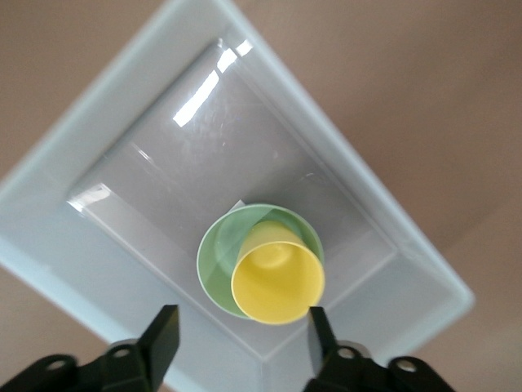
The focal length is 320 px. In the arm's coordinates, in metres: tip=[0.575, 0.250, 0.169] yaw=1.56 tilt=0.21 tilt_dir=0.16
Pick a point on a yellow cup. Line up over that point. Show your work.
Yellow cup: at (278, 275)
Where the gripper would land: (247, 212)
Error right in the image ≈ 0.031 m
Error up in the image ≈ -0.065 m
Image right, in the arm's axes = (cos(yaw), sin(yaw)) = (cos(1.56), sin(1.56)) = (0.011, 1.000)
Image up, in the arm's axes = (-sin(yaw), cos(yaw)) = (-1.000, 0.011)
Move = error right × image right + error up × image up = 0.031 × (0.011, 1.000) + (-0.065) × (-1.000, 0.011) = (0.065, 0.030) m
New position = tip + move = (0.575, 0.250) + (0.065, 0.030) = (0.640, 0.280) m
Distance to move = √(0.065² + 0.030²) = 0.072 m
Lined up before moving (within 0.02 m)? 0.072 ≥ 0.02, so no
